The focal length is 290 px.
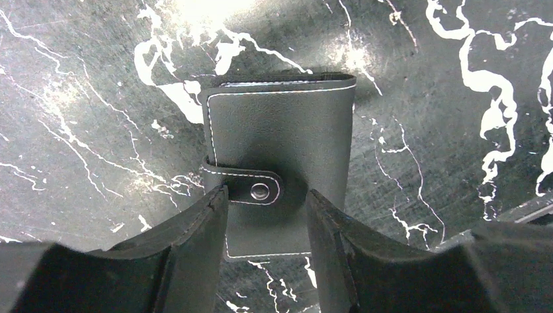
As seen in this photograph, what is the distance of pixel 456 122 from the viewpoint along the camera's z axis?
173 mm

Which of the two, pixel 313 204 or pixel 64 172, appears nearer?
pixel 313 204

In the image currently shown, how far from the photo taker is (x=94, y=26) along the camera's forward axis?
13.0cm

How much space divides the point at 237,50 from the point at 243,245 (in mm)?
108

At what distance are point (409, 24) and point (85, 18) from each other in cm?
15.6

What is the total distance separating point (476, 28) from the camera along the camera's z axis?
15.1 centimetres

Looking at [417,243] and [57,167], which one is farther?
[417,243]

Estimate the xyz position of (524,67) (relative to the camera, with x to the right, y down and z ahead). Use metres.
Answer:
(0.140, -0.050, 0.163)

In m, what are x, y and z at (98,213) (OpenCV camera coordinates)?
(-0.107, 0.034, 0.168)

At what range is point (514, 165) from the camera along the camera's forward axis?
0.191 metres

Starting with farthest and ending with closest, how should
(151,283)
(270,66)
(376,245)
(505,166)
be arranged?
(505,166), (270,66), (376,245), (151,283)

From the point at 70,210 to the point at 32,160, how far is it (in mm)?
35

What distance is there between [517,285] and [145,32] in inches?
6.03

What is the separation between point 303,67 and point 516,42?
0.118 metres

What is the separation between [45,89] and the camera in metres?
0.138

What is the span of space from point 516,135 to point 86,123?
25.3cm

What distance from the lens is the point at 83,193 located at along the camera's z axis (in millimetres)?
162

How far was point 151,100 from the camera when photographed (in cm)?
14.6

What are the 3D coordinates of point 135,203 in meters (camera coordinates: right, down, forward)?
(-0.085, 0.028, 0.169)

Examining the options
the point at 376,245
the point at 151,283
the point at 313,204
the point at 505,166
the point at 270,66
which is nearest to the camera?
the point at 151,283

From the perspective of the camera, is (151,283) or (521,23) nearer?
(151,283)

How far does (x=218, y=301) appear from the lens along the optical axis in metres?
0.210

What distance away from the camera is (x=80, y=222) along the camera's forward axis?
6.68 inches
